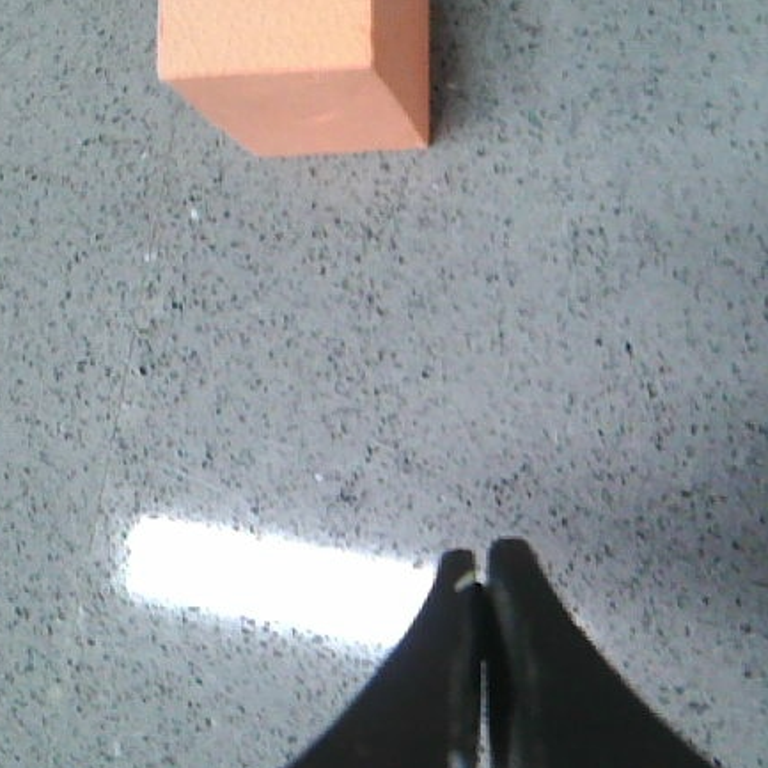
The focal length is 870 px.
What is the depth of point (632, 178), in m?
0.272
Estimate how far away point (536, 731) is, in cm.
7.2
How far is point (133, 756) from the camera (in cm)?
28.0
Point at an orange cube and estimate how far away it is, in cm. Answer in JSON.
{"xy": [302, 61], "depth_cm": 22.8}
